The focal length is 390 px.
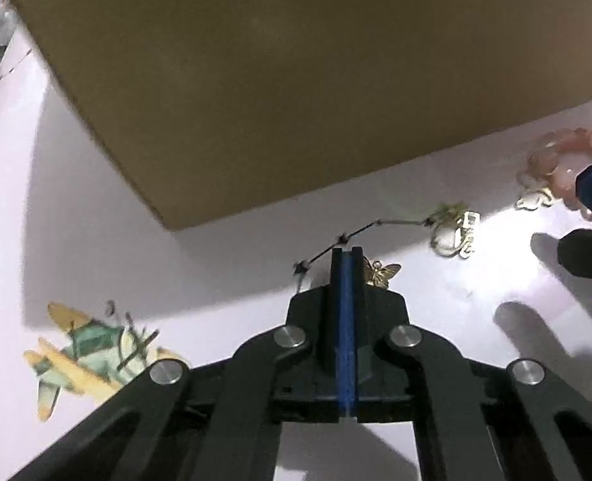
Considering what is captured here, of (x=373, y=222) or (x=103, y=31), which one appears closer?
(x=103, y=31)

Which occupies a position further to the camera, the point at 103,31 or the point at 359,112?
the point at 359,112

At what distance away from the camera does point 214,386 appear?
0.08 meters

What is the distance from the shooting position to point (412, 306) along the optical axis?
12.6 cm

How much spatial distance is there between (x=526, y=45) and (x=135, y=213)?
0.515ft

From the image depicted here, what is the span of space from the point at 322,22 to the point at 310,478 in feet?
0.42

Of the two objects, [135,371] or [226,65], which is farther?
[135,371]

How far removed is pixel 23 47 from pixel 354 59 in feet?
0.89

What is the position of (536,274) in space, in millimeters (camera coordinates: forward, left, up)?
(124, -86, -16)

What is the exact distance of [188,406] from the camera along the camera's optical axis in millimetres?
72

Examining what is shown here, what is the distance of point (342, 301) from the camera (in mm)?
95

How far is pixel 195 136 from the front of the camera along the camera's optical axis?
0.10 meters

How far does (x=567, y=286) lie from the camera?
12.0 cm

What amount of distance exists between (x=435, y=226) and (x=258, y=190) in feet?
0.21

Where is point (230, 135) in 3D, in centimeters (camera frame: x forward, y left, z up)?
(10.5, 1.8, 2.8)

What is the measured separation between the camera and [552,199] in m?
0.13

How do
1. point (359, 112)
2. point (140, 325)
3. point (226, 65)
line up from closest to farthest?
point (226, 65), point (359, 112), point (140, 325)

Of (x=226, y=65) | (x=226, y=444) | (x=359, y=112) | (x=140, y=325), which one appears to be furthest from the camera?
(x=140, y=325)

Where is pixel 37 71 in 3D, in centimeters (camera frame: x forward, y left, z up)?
(19.9, 17.4, 9.7)

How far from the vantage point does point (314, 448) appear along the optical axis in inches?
4.40

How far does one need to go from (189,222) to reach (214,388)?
0.08 meters

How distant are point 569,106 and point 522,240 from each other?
0.08 meters

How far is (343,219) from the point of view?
141mm
